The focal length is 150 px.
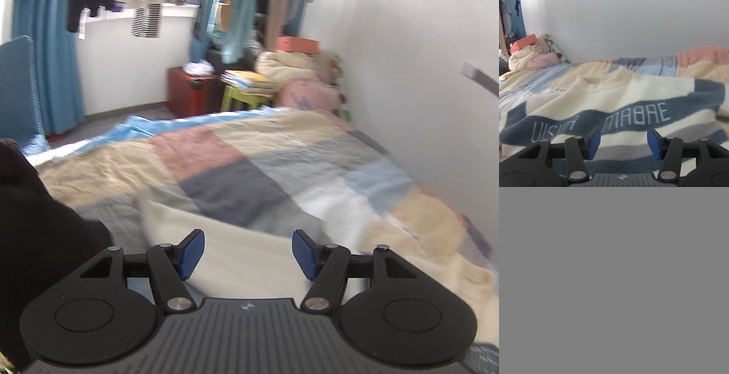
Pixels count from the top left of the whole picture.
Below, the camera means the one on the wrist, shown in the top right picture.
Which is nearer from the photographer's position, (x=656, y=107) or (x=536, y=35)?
(x=656, y=107)

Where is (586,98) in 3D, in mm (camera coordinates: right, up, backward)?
(-74, -12, -407)

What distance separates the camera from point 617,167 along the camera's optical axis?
20.8 cm

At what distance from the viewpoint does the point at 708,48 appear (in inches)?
21.03

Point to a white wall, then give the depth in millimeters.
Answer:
[641,19], 1423 millimeters

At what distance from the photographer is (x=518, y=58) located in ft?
5.379

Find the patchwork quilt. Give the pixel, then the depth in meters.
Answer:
(700, 63), 0.491 meters

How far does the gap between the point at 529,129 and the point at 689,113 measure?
1.125ft

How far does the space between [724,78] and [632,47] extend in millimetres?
1292

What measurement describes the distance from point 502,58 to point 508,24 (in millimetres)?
523

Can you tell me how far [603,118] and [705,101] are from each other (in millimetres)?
218

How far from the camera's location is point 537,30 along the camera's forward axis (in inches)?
75.18

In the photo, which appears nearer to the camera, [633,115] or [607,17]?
[633,115]

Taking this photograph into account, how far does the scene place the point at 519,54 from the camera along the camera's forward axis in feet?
5.397

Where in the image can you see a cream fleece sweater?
(613, 99)

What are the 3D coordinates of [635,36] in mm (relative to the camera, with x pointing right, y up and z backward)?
(216, 598, -1532)

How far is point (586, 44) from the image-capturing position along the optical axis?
176.1 cm

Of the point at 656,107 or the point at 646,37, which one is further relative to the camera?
the point at 646,37

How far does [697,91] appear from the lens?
1.080 feet

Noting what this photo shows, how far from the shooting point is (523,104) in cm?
41.8
